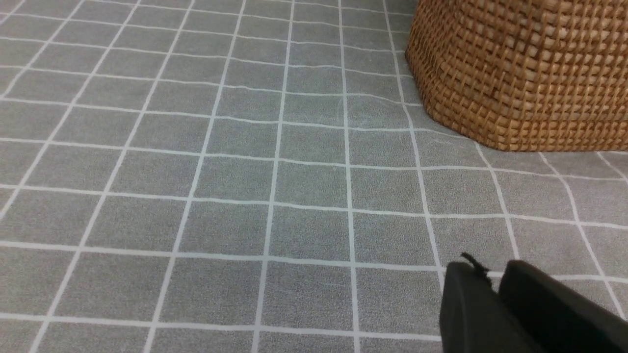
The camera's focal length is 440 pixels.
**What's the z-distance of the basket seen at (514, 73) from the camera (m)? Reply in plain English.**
Relative to the camera, the basket seen at (514, 73) sits at a depth of 0.283 meters.

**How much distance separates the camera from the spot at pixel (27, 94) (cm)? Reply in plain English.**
The spot at pixel (27, 94) has a depth from the camera of 30.6 centimeters.

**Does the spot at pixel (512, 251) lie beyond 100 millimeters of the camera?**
Yes.

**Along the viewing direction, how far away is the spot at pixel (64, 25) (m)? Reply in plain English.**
The spot at pixel (64, 25) appears at a camera distance of 0.375 meters.

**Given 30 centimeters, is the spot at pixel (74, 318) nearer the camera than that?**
Yes.

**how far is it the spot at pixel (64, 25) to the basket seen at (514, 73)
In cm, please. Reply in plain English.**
From the spot at pixel (64, 25) to the basket seen at (514, 73) it is 35.6 centimeters.

